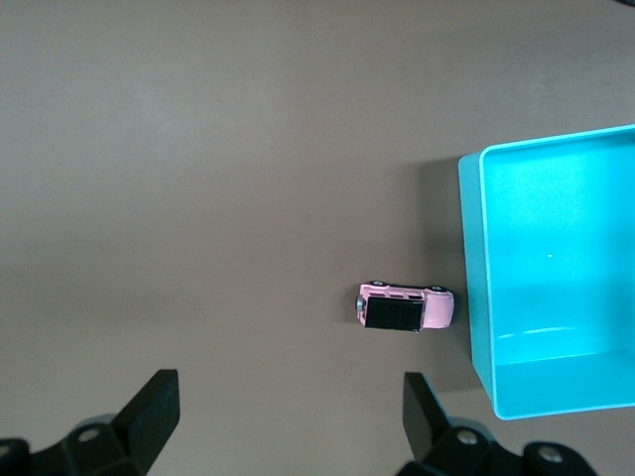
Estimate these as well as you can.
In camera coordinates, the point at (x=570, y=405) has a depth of 454 mm.
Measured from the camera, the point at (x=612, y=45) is 460 mm away.
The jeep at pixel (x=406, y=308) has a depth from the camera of 487 mm.
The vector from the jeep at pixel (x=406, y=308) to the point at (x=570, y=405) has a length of 221 mm.
